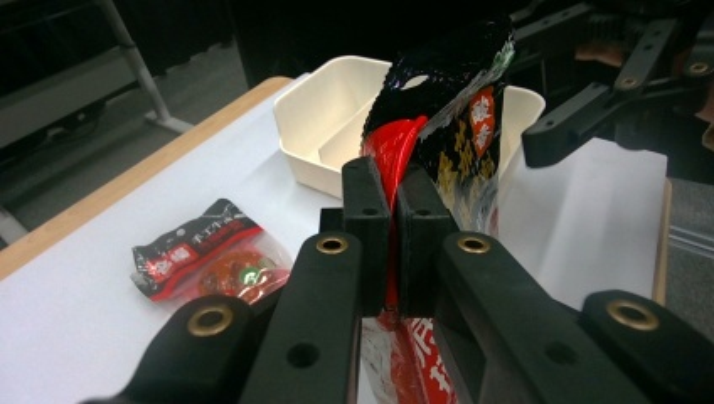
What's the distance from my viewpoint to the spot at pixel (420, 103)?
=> 0.122 metres
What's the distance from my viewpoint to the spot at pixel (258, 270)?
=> 0.309 metres
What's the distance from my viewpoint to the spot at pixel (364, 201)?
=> 0.090 metres
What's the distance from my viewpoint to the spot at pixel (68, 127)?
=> 1.800 metres
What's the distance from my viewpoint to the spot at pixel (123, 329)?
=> 0.302 metres
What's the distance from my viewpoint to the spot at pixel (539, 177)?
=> 0.397 metres
